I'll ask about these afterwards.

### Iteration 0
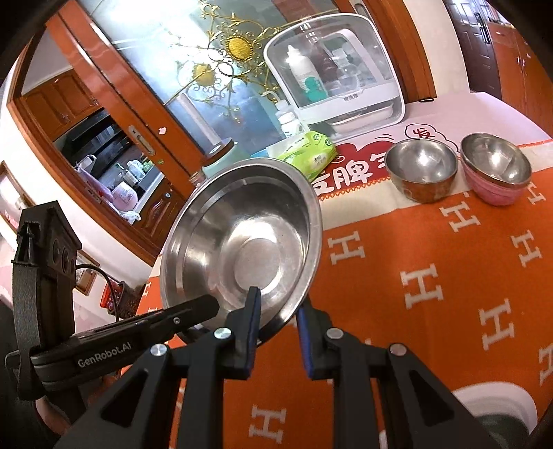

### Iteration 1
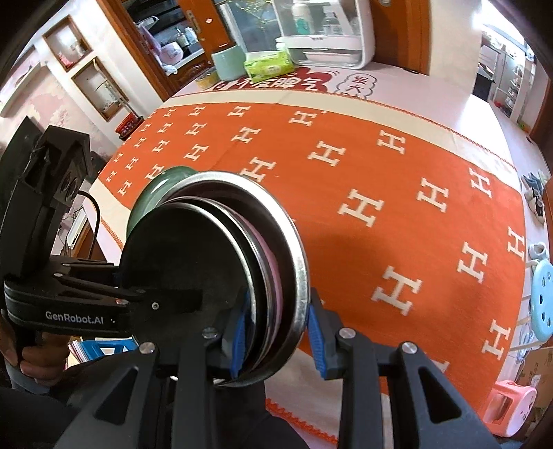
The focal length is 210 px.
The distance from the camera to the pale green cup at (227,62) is 487mm.
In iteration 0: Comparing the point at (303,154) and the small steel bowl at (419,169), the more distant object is the point at (303,154).
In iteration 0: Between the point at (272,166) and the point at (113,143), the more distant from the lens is the point at (113,143).
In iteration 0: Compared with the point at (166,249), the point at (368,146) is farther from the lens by 208mm.
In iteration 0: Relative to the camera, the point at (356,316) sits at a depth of 211mm.
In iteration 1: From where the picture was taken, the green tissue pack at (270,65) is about 450mm away.
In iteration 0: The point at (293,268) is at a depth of 160mm.
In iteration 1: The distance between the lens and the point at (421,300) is 187mm.
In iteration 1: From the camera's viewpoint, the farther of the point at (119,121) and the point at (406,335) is the point at (119,121).
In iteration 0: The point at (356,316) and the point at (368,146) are 346mm apart.
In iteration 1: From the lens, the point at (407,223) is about 227mm away.
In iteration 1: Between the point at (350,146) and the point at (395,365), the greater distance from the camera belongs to the point at (350,146).
